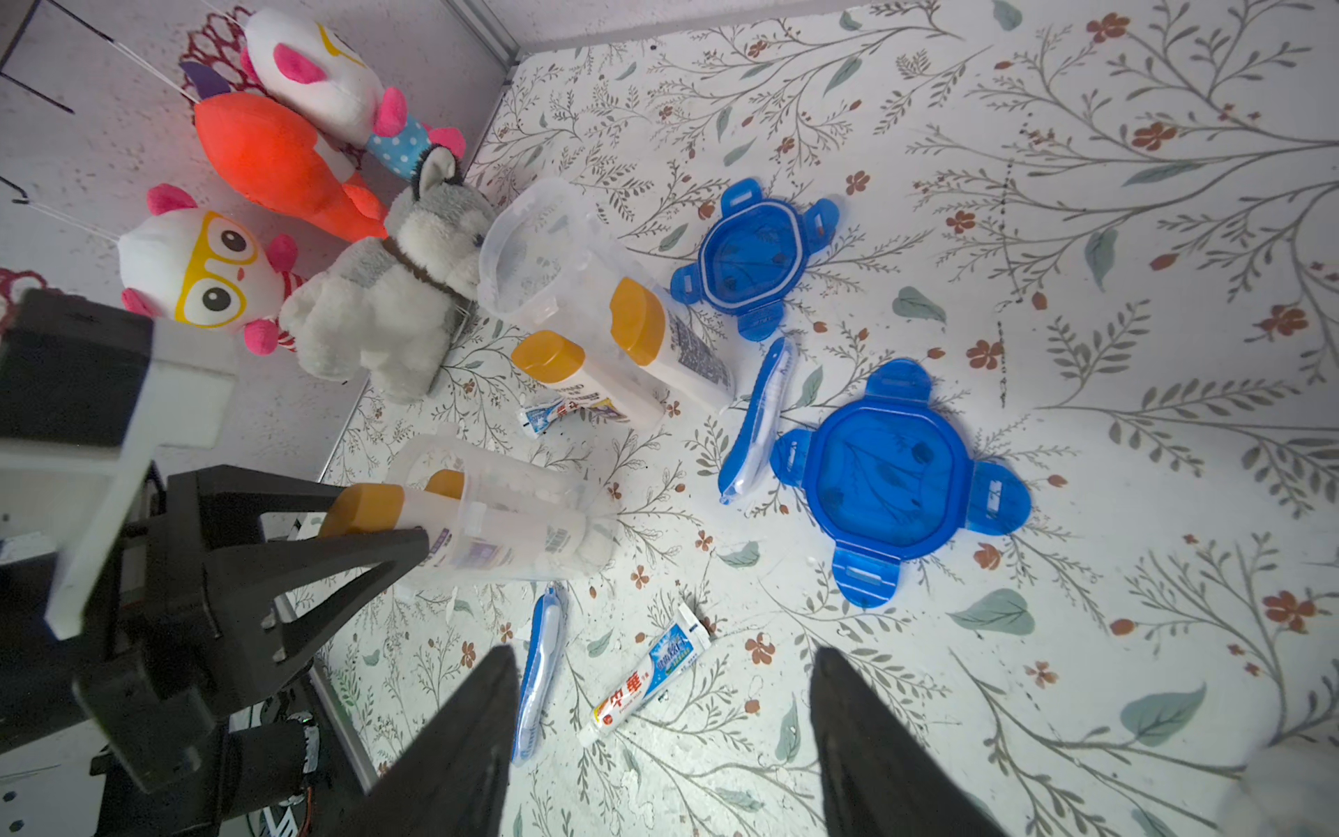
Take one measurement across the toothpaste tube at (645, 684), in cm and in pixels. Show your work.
True size ≈ 8.8 cm
Edges: (608, 731), (698, 619)
Apparent size = √((698 − 608)² + (731 − 619)²) = 144 px
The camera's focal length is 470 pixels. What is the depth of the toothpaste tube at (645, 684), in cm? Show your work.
Distance = focal length × true size / apparent size = 470 × 8.8 / 144 = 28.7 cm
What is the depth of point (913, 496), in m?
0.257
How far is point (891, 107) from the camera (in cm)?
32.8
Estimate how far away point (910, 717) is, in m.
0.235
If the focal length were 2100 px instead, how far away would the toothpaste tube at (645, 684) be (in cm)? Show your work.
Distance = focal length × true size / apparent size = 2100 × 8.8 / 144 = 128.3 cm
